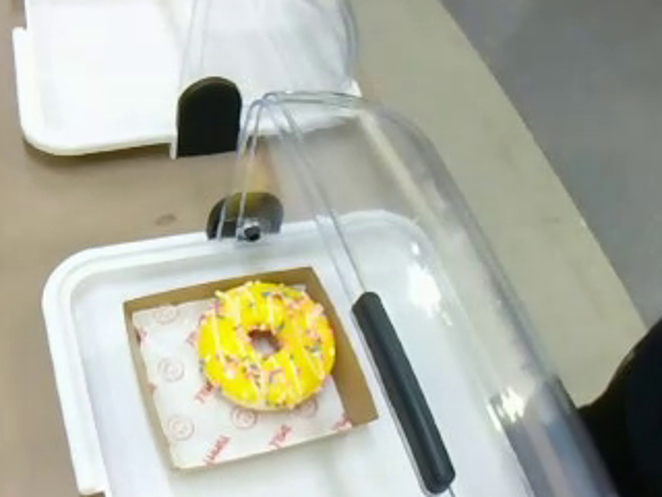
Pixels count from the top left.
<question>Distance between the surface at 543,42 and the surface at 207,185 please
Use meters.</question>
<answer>Approximately 2.32 m.</answer>
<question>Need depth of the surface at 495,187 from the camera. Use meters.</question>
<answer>Approximately 2.06 m.</answer>
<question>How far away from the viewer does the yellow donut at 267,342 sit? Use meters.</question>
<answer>Approximately 0.50 m.</answer>
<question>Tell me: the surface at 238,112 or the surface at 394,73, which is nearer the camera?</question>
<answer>The surface at 238,112.</answer>
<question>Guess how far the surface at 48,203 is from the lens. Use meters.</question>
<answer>Approximately 0.57 m.</answer>
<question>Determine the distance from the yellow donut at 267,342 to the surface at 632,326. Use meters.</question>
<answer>Approximately 1.61 m.</answer>
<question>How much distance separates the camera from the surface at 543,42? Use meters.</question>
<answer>Approximately 2.63 m.</answer>
